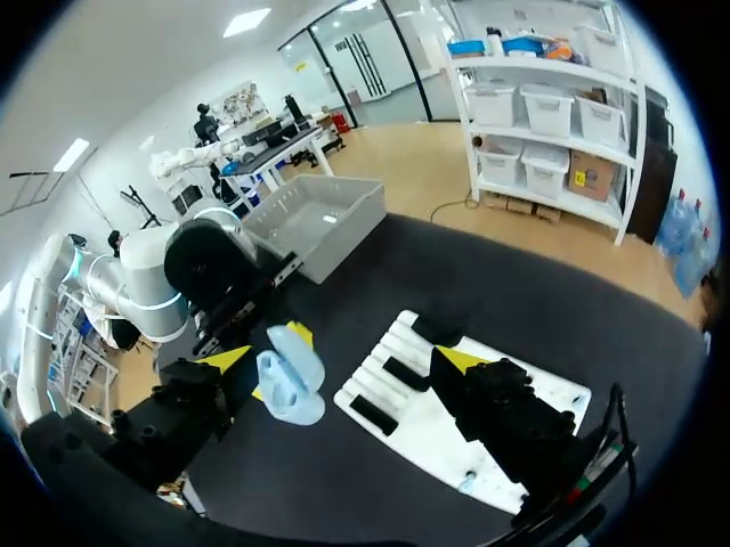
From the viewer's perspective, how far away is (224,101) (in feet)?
9.672

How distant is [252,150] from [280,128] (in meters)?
0.313

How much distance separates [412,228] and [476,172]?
4.255ft

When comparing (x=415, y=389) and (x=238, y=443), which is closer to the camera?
(x=415, y=389)

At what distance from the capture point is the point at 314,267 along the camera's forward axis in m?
0.419

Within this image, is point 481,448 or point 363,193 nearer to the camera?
point 481,448

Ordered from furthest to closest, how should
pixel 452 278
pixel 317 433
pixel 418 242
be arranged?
pixel 418 242, pixel 452 278, pixel 317 433

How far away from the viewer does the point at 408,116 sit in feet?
10.396

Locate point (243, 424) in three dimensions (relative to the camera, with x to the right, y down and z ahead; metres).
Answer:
(-0.169, 0.250, 0.291)

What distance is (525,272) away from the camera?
29.4 cm

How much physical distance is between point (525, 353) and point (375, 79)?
4.067 meters

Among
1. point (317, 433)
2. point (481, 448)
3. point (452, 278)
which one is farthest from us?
point (452, 278)

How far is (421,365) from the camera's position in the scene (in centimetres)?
26.9

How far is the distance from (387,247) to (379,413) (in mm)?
293

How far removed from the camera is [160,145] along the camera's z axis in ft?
8.205

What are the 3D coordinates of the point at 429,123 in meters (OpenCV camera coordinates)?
(1.136, -2.065, 2.926)

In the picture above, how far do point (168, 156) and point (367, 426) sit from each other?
1.824m

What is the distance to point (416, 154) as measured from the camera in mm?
2351

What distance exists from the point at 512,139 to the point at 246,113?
13.289ft

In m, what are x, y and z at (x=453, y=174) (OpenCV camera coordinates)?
(0.891, -0.793, 1.863)

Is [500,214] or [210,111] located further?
[210,111]

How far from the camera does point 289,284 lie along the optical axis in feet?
1.573

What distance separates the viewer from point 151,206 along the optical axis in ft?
8.411
